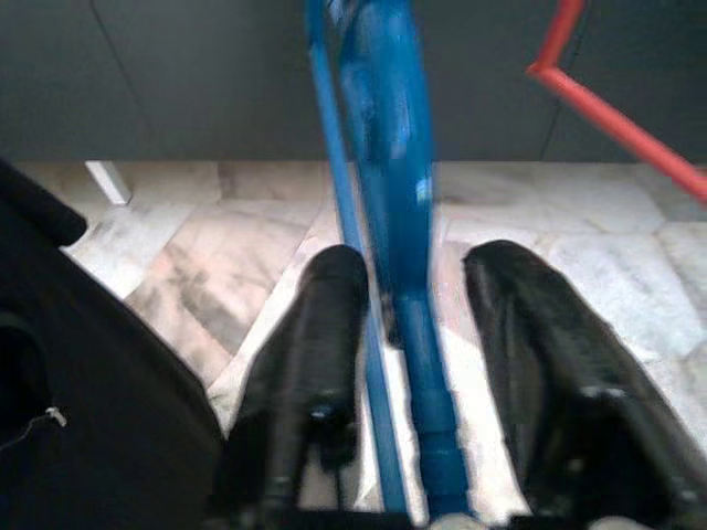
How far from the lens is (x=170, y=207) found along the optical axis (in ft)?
3.738

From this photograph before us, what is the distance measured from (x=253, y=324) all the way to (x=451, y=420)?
86.2 cm

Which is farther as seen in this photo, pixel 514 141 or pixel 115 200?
pixel 115 200

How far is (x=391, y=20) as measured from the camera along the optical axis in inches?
3.48

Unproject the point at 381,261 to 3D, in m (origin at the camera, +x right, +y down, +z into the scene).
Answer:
(0.006, 0.001, 0.100)

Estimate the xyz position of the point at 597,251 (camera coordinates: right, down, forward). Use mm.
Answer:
(553, -17, 1001)

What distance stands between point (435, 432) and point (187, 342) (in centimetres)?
89.1

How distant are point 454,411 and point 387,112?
0.060 meters

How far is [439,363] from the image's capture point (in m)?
0.092

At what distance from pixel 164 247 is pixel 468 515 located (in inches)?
42.66

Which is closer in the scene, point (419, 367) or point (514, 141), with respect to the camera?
point (419, 367)

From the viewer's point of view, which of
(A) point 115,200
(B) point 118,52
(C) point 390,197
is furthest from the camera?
(A) point 115,200

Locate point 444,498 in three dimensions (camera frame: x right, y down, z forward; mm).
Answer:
(16, 44, 80)

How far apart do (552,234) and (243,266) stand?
0.725 meters

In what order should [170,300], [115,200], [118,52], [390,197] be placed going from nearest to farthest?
1. [390,197]
2. [118,52]
3. [170,300]
4. [115,200]

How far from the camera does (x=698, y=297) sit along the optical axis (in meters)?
0.917

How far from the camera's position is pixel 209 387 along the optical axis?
833mm

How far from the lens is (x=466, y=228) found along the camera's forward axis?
1061 mm

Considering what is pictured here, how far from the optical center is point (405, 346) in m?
0.095

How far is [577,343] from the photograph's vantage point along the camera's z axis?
6.4cm

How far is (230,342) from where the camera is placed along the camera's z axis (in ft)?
2.913

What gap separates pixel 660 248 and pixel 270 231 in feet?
2.964

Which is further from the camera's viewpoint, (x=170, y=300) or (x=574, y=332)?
(x=170, y=300)
